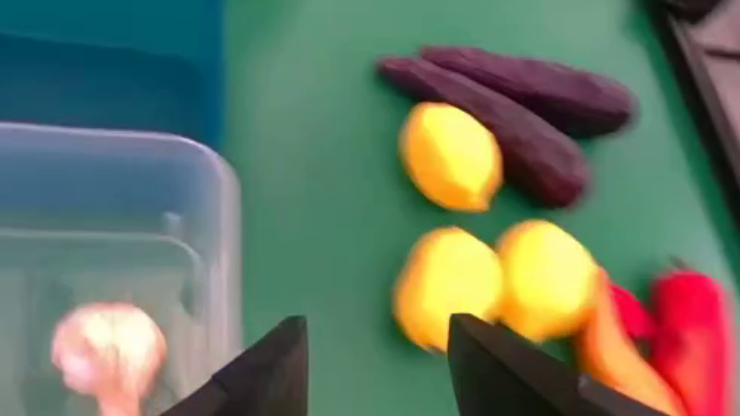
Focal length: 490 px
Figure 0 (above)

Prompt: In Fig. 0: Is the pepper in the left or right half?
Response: Right

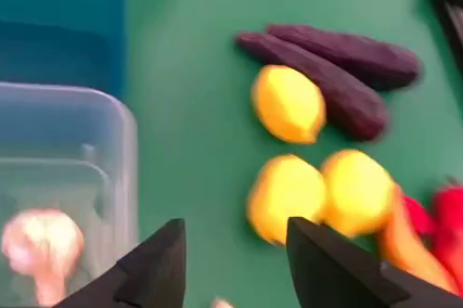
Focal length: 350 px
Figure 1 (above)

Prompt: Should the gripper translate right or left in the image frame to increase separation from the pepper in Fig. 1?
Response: Left

